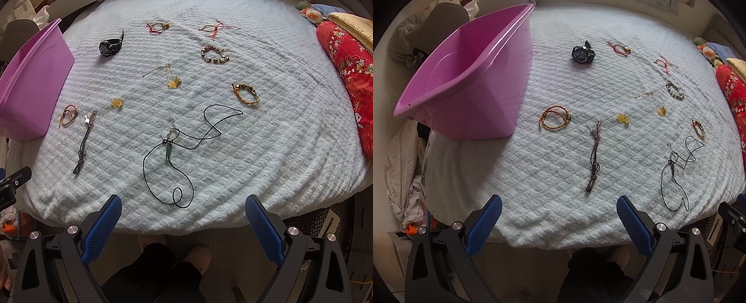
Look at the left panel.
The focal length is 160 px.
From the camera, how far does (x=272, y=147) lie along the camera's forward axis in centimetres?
26.4

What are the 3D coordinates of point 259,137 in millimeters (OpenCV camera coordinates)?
(136, -27, 270)

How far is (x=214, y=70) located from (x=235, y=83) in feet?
0.185

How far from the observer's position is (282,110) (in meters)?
0.292

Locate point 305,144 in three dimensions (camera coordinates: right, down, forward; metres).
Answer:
(0.255, -0.018, 0.264)

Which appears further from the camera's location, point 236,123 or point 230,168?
point 236,123

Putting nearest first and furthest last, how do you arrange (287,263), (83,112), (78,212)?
1. (287,263)
2. (78,212)
3. (83,112)

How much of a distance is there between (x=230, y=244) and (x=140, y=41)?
97.8 cm

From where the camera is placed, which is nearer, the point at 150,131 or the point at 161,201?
the point at 161,201

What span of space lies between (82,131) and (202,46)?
364 millimetres

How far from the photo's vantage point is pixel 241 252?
706mm

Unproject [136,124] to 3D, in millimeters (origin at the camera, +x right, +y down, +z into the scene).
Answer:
(-93, -52, 283)

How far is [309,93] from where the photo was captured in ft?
0.994

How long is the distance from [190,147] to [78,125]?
0.257 metres

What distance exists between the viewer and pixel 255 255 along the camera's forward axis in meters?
0.694

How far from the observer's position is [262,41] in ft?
1.190

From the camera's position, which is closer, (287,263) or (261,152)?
(287,263)

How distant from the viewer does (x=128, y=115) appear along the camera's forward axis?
28.9 centimetres

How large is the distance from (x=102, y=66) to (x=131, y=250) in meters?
0.907

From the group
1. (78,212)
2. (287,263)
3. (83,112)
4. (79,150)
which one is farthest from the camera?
(83,112)

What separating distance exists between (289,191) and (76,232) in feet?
1.000

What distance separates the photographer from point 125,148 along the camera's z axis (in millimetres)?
272

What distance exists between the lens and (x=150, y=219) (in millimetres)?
236
